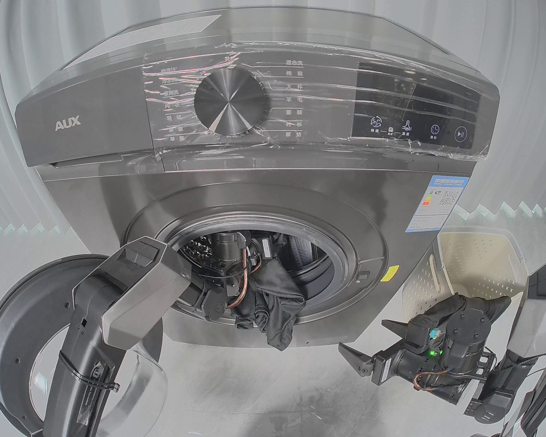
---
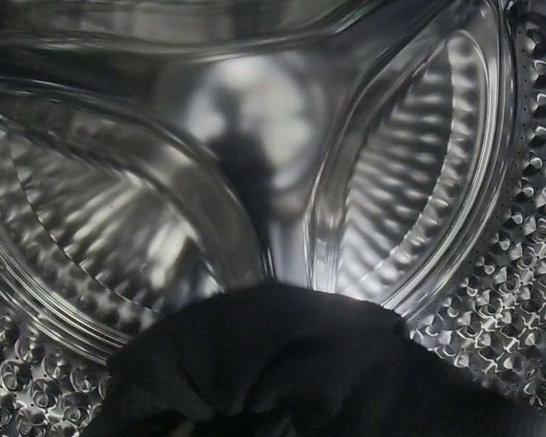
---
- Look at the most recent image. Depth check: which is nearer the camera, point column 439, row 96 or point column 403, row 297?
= point column 439, row 96
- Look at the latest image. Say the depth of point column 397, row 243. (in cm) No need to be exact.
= 25
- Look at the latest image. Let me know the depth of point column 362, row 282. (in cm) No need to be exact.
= 25
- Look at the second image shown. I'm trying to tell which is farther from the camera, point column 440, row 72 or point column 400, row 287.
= point column 400, row 287
